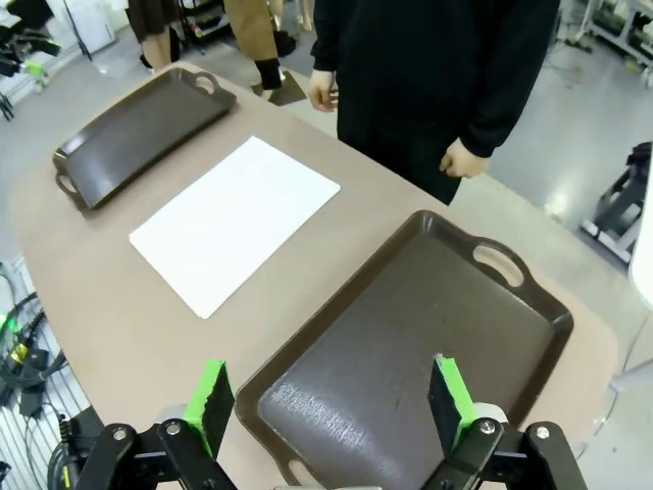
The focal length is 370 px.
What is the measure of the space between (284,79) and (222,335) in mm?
2168

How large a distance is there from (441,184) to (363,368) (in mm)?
620

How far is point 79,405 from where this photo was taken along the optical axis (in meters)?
0.54

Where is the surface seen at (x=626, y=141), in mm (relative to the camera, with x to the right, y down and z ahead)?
(2187, -846, 1961)

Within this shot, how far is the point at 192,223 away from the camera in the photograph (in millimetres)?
568

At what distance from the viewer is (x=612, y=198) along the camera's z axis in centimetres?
164.6

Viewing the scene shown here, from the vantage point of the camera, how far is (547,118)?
2.03 metres

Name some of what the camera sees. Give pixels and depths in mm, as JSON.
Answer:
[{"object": "documents", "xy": [236, 221], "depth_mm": 566}]

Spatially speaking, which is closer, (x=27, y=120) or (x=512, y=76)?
(x=512, y=76)

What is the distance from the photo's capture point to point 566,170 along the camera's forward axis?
1.80m

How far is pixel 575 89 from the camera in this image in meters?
2.25

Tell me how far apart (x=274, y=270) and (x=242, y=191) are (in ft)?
0.54

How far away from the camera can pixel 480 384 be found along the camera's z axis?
1.360 ft

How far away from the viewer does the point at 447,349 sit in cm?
44.2

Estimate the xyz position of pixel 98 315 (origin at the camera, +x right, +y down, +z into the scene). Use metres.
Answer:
(-0.357, 0.092, 0.490)

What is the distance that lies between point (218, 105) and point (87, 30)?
11.705 feet

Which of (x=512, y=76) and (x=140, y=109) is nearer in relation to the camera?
(x=512, y=76)

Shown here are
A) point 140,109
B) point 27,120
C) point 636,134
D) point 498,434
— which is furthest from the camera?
point 27,120
